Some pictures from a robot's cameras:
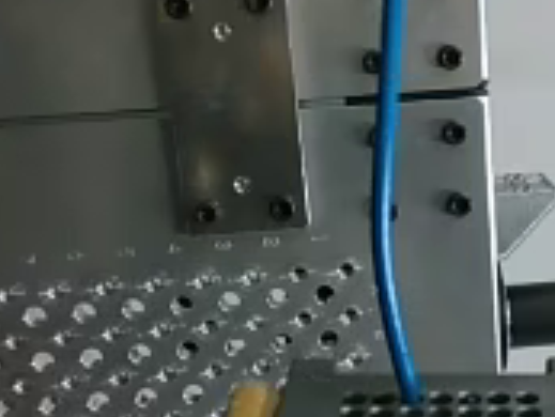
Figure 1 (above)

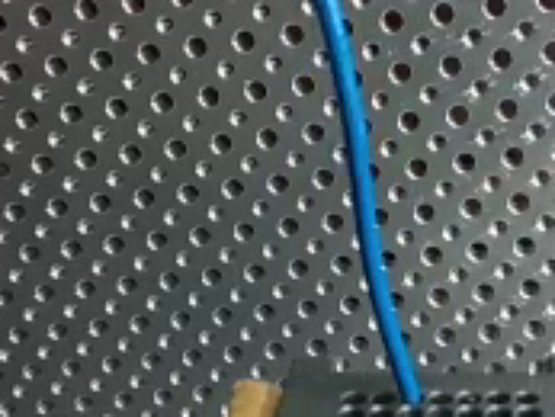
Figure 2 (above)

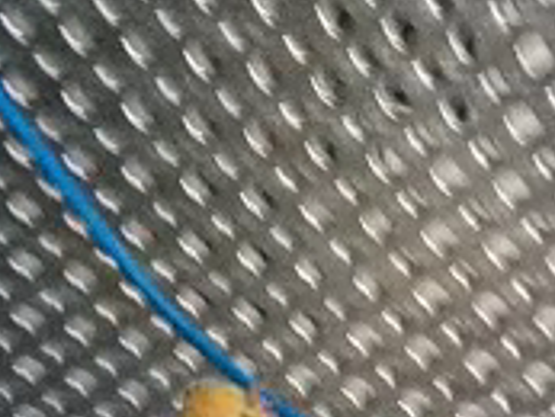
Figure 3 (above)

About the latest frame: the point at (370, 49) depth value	29 cm
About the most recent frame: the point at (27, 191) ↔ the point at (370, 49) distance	13 cm
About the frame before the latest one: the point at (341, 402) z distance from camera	12 cm
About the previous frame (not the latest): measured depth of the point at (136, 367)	47 cm
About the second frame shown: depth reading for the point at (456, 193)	40 cm
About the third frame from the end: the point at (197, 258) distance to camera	41 cm
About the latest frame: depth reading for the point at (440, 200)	30 cm
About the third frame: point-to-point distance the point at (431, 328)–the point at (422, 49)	9 cm
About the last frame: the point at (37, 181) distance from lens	34 cm
